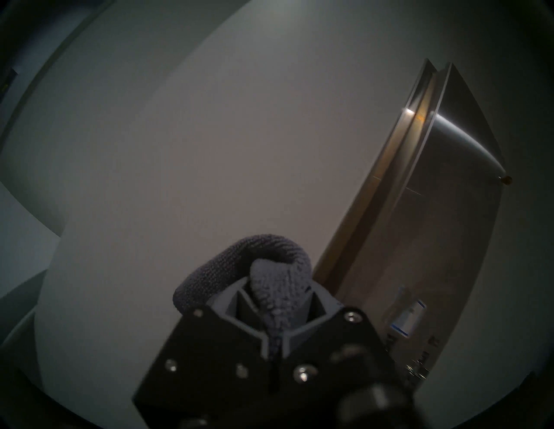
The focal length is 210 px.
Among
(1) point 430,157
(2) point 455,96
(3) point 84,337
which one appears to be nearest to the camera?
(3) point 84,337

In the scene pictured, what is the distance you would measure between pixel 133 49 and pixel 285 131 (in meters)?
0.209

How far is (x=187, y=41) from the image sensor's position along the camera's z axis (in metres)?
0.215

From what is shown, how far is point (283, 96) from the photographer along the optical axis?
25.6 centimetres

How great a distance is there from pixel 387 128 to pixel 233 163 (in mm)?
250

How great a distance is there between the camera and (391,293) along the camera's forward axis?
0.865ft

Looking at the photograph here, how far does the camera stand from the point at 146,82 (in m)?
0.206

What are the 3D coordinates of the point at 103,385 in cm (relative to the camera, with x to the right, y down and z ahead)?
(-22.5, 22.1, 19.9)

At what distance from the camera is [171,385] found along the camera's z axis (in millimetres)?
48

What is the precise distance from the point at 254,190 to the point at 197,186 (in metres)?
0.066

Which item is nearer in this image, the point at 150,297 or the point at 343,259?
the point at 150,297

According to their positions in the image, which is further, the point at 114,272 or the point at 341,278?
the point at 341,278

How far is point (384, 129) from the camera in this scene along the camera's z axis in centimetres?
31.1

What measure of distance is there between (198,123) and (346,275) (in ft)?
0.818

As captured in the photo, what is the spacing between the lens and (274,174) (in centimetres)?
25.8

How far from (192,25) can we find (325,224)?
308 mm

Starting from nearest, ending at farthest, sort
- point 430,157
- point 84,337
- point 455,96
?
1. point 84,337
2. point 430,157
3. point 455,96

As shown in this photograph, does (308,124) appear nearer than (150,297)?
No

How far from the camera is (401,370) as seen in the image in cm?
29.2

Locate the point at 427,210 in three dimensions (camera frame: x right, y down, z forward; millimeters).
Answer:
(213, -7, 276)

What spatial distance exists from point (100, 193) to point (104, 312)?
0.133 meters

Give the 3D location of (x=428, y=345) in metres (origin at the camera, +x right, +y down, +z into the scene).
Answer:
(0.263, 0.225, 0.310)

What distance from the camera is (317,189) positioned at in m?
0.278
